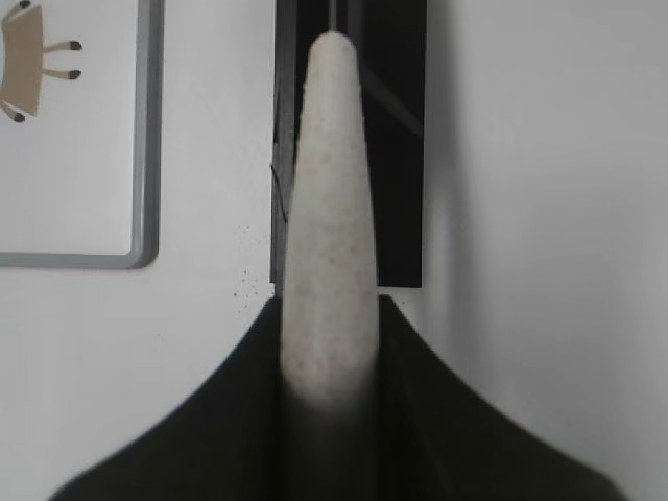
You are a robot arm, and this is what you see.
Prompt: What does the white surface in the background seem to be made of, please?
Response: Possibly painted metal or smooth plastic

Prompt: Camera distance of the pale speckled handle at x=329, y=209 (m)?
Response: 0.10

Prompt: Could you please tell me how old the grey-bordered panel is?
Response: I'm afraid I can't tell its age from the photo.

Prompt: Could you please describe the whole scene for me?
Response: A long, pale, speckled object that tapers towards its top runs up the middle of the view, in front of a black rectangular area on a white surface. At the upper left is a panel with a rounded grey border and part of a tan drawing with dark-tipped limbs. The bottom of the view is darkened by black shapes or shadow.

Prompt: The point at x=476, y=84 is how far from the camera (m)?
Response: 0.26

